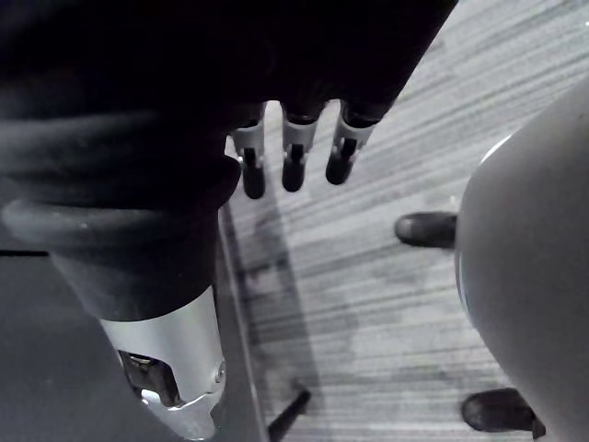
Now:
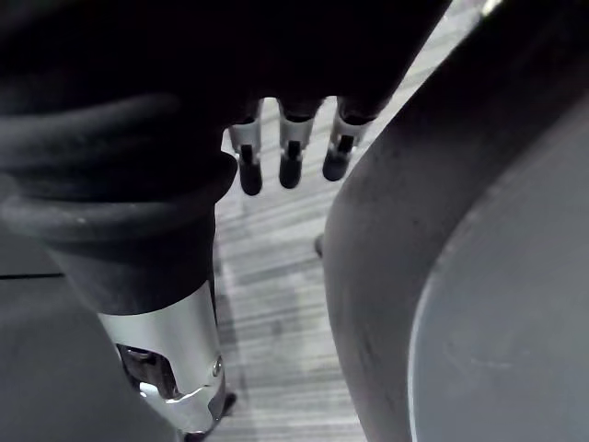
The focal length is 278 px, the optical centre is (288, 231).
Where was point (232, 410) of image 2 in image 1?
[306, 408]
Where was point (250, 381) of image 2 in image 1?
[324, 378]
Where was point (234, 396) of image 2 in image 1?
[307, 393]
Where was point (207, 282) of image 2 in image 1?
on the gripper
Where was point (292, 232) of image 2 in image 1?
[365, 218]
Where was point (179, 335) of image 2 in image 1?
on the gripper
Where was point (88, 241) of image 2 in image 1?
on the gripper
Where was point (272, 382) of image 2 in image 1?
[349, 380]
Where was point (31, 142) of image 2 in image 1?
on the gripper
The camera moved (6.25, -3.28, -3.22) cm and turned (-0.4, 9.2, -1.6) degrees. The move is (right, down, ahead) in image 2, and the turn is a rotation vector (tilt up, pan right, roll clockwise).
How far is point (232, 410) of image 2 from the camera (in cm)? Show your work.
In image 1: (306, 408)
Lens distortion: small
Corrected for the turn = (306, 408) rotated by (0.4, -9.2, 1.6) degrees = (256, 406)
Disparity in x = 256 - 232 = 24 px
Pixels from centre = 256 - 288 = -32 px
Depth = (focal length · move right - pixels from centre · move ahead) / disparity = (278 · 6.25 - (-32) · (-3.22)) / 24 = (1737.5 - 103.04) / 24 = 1634.46 / 24 = 68.1 cm
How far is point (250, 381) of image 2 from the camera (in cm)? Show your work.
In image 1: (324, 378)
Lens distortion: small
Corrected for the turn = (324, 378) rotated by (0.4, -9.2, 1.6) degrees = (275, 375)
Disparity in x = 275 - 250 = 25 px
Pixels from centre = 275 - 288 = -13 px
Depth = (focal length · move right - pixels from centre · move ahead) / disparity = (278 · 6.25 - (-13) · (-3.22)) / 25 = (1737.5 - 41.86) / 25 = 1695.64 / 25 = 67.8 cm
